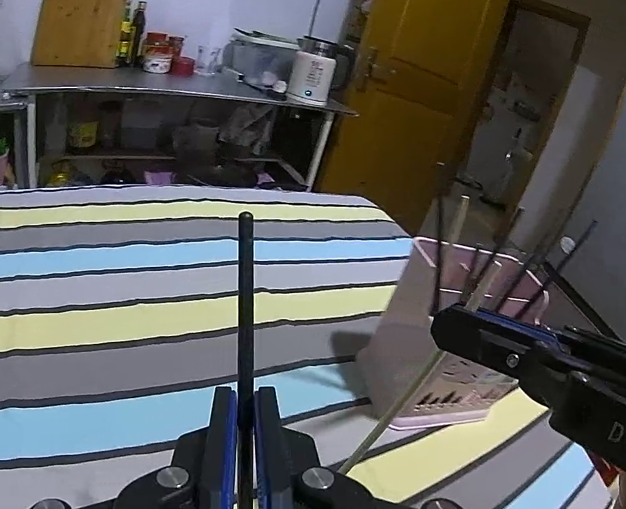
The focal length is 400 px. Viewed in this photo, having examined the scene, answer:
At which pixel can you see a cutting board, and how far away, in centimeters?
[84, 12], 106.6 centimeters

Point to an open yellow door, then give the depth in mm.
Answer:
[430, 46], 1552 mm

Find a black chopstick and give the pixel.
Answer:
(244, 295)

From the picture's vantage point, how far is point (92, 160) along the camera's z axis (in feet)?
4.455

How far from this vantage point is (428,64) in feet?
5.277

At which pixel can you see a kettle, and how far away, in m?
(313, 71), 1.277 m

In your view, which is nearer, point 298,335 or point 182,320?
point 182,320

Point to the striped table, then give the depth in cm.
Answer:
(56,361), 27.1 cm

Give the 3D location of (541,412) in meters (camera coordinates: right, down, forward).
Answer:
(0.291, 0.182, 0.409)

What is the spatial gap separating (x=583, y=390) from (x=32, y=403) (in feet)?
1.084

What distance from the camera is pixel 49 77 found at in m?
0.948

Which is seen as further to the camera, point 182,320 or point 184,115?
point 184,115

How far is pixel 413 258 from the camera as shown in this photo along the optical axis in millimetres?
329

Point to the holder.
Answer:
[420,361]

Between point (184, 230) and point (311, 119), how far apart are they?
1265 millimetres

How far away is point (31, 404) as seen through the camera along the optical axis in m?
0.230

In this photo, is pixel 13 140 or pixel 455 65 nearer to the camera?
pixel 13 140

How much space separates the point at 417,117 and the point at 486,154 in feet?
7.461

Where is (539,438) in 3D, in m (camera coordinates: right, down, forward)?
(0.271, 0.199, 0.373)

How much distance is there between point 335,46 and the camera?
126.8 cm

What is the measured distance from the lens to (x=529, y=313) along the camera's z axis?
1.175ft

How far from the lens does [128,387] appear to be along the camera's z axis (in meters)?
0.280

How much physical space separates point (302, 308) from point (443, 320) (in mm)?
279
